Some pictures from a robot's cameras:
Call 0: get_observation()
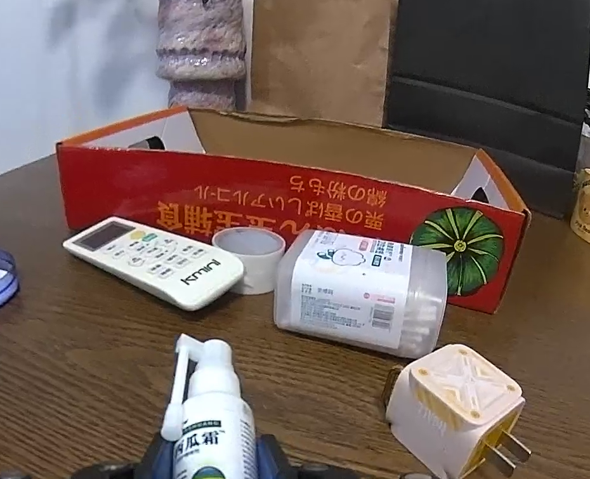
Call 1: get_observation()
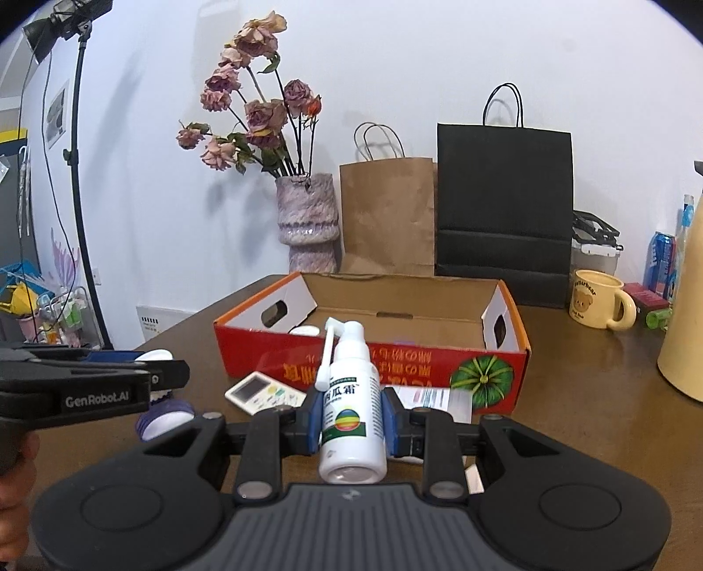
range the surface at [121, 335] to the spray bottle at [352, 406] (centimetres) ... 166.4
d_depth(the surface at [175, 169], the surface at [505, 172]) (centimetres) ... 36.7
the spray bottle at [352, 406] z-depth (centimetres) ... 12.2
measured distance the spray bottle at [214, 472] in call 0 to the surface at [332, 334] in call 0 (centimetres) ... 12.8
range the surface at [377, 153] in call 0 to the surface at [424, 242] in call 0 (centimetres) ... 23.0
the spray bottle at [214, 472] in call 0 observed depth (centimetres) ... 10.8
